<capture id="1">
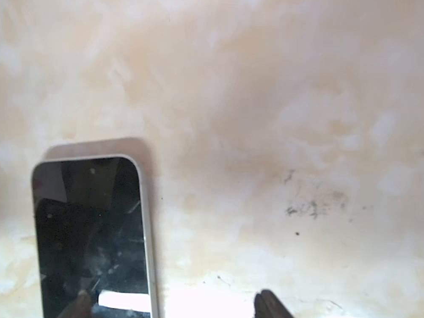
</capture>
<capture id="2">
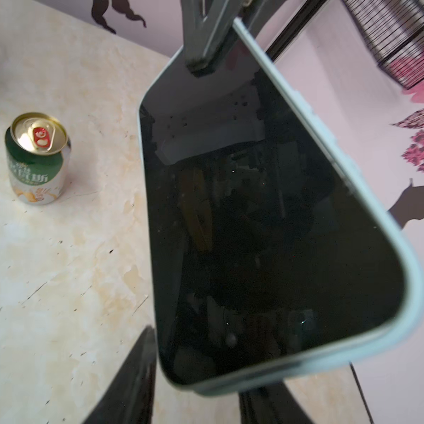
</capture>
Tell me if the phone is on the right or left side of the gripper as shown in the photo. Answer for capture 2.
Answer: right
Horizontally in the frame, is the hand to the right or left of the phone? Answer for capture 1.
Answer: right
